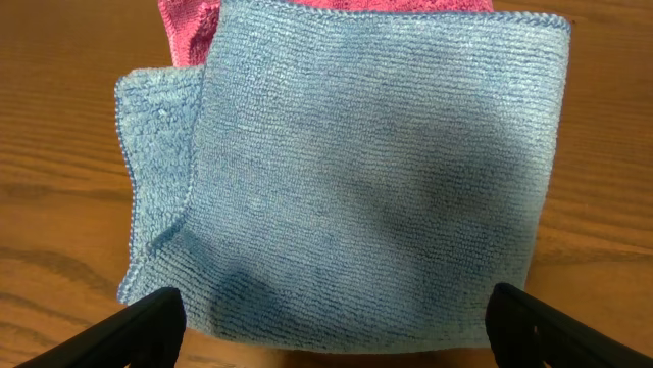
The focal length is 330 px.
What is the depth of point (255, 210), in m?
0.136
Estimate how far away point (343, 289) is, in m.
0.126
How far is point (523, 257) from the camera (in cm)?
12.2
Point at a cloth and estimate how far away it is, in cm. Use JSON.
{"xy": [356, 175], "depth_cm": 12.4}
